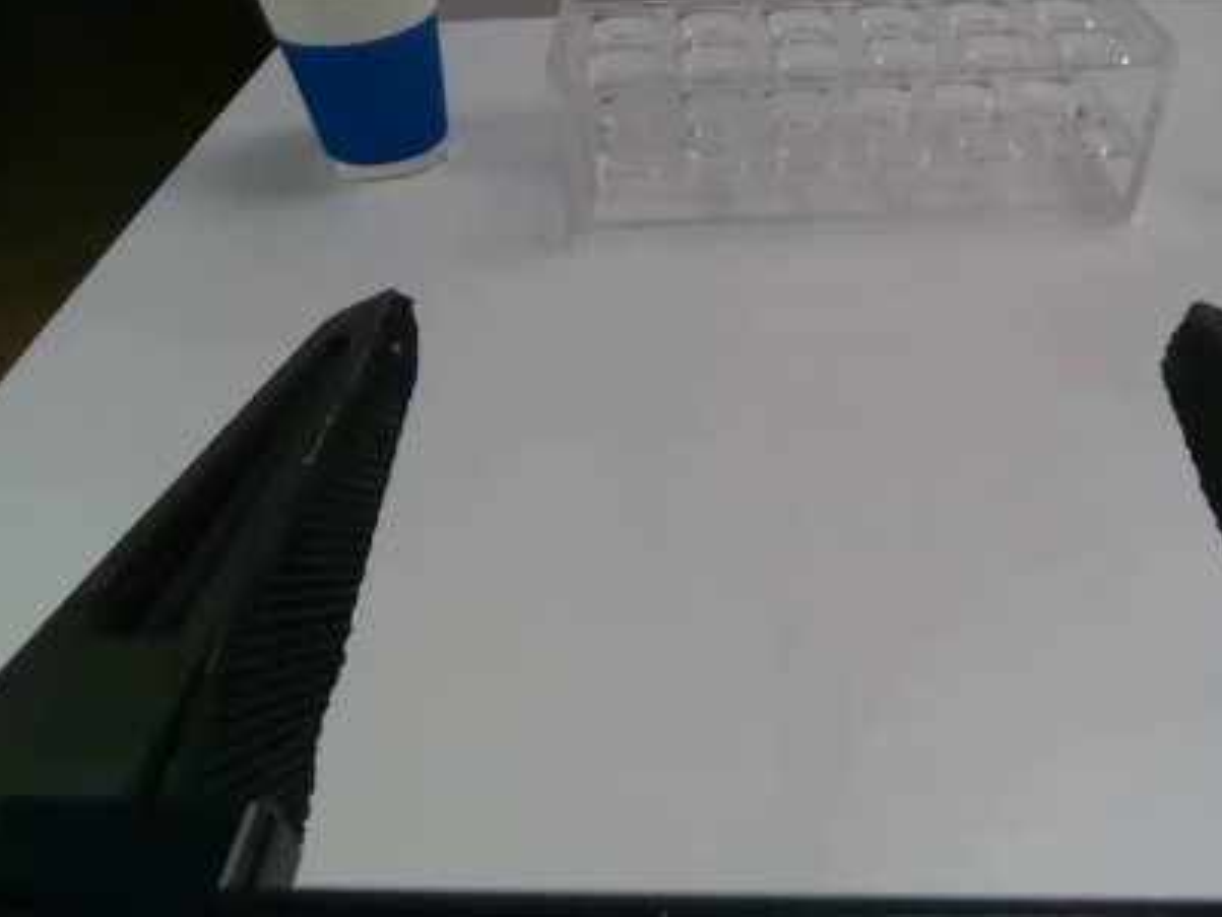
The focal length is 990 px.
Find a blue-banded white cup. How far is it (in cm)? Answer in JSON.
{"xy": [355, 31], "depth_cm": 40.6}
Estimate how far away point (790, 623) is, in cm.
26.9
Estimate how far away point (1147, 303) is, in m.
0.367
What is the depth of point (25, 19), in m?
2.745
